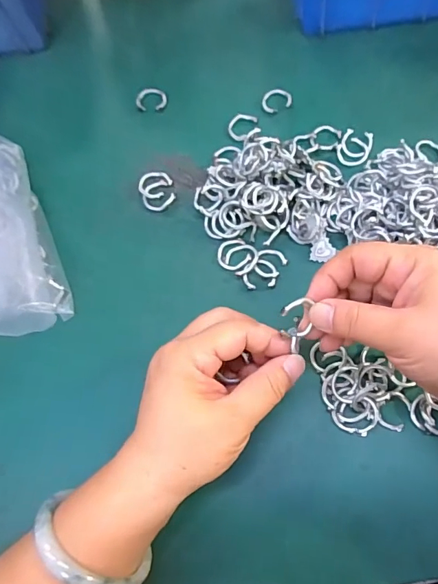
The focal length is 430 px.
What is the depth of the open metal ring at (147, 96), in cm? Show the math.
Edge pixels: (135, 99), (167, 99)
True size ≈ 2.9 cm
Size in pixels = 167 − 135 = 32 px
Depth = focal length × true size / size in pixels = 430 × 2.9 / 32 = 39.0 cm
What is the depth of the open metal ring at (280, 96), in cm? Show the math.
Edge pixels: (261, 102), (293, 102)
True size ≈ 2.8 cm
Size in pixels = 293 − 261 = 32 px
Depth = focal length × true size / size in pixels = 430 × 2.8 / 32 = 37.6 cm
